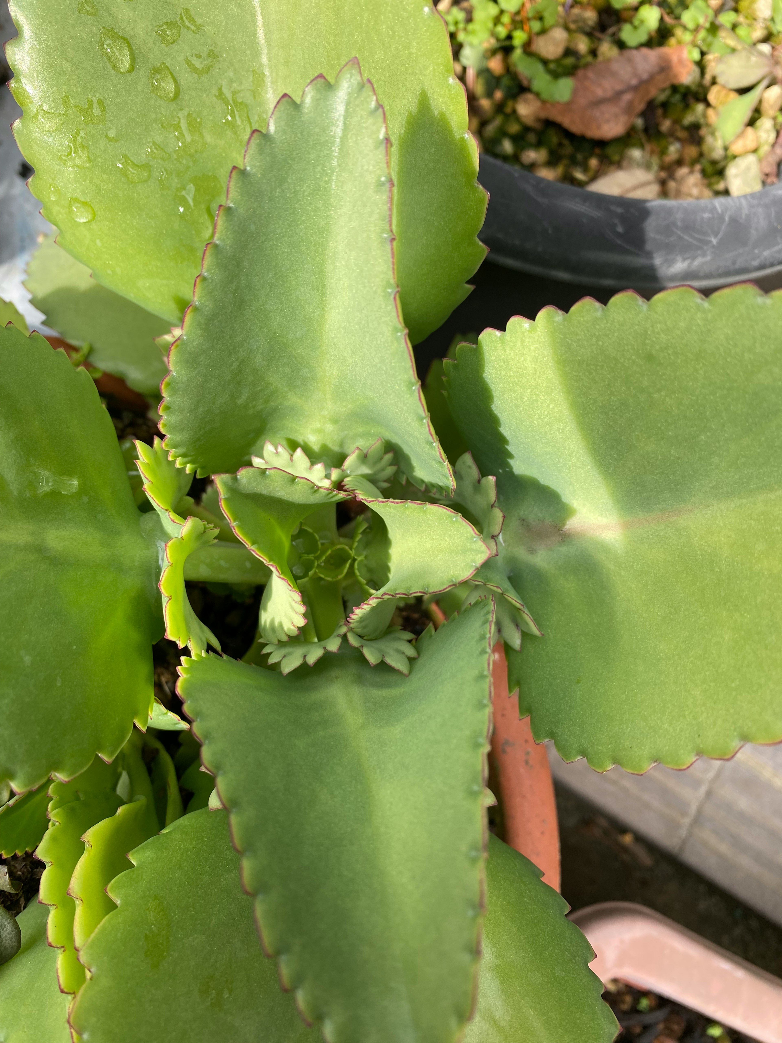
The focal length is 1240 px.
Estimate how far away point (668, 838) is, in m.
0.576
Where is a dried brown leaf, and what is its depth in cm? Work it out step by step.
Position in the image: (618, 91)
Edge pixels: (556, 122), (686, 52)
Size in the image = √((686 - 556)² + (122 - 52)²) = 148 px
Physical size ≈ 6.0 cm
Distance = focal length · physical size / size in the image = 1240 · 6.0 / 148 = 50.3 cm
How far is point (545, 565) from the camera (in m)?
0.346
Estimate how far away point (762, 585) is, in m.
0.317
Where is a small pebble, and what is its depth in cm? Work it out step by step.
Position in the image: (628, 185)
Edge pixels: (587, 185), (659, 185)
Size in the image = 659 - 587 = 72 px
Physical size ≈ 2.9 cm
Distance = focal length · physical size / size in the image = 1240 · 2.9 / 72 = 49.9 cm
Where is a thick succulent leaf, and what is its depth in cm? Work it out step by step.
Position in the image: (301, 303)
Edge pixels: (286, 440), (326, 80)
Size in the image = √((326 - 286)² + (440 - 80)²) = 362 px
Physical size ≈ 9.1 cm
Distance = focal length · physical size / size in the image = 1240 · 9.1 / 362 = 31.2 cm
